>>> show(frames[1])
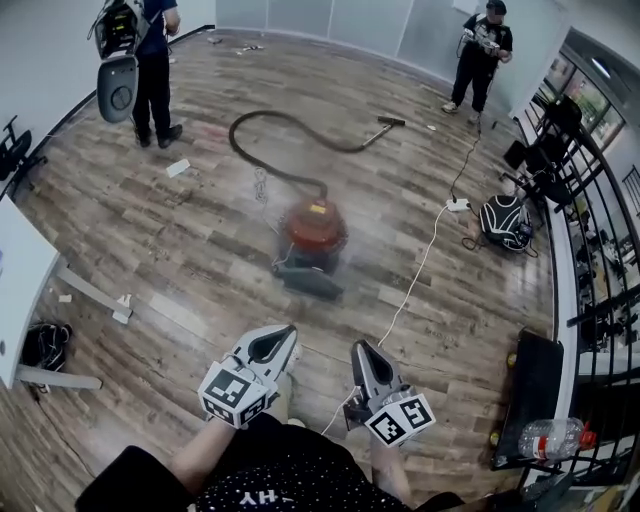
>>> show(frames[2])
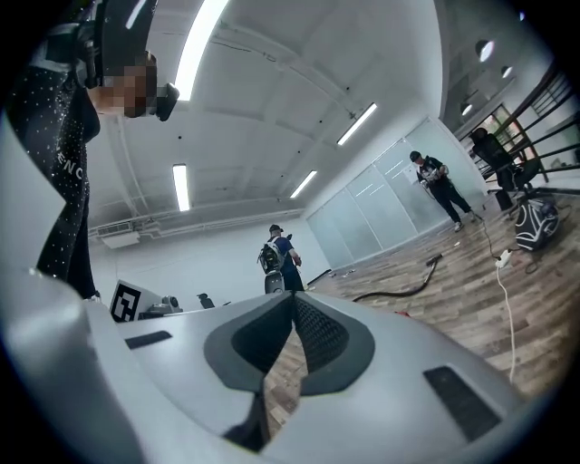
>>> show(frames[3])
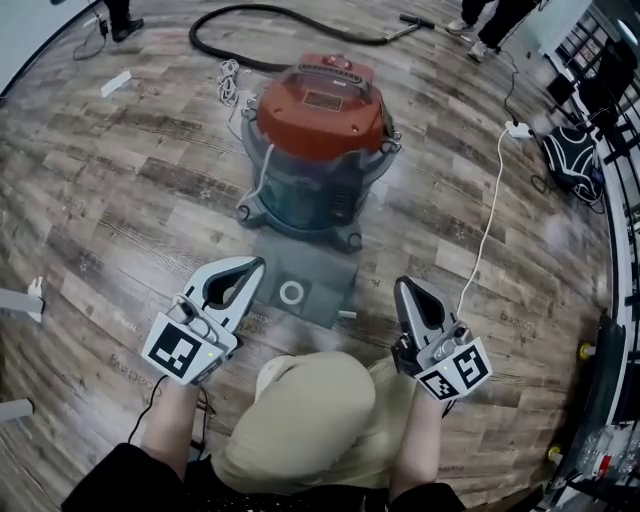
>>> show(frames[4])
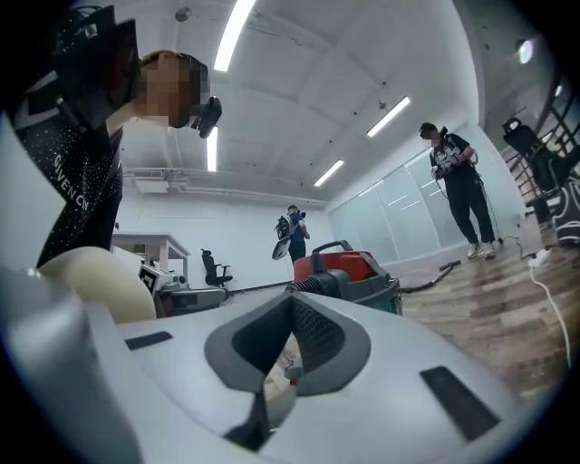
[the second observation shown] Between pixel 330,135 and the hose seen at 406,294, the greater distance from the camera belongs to pixel 330,135.
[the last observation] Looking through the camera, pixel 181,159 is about 3.1 m away.
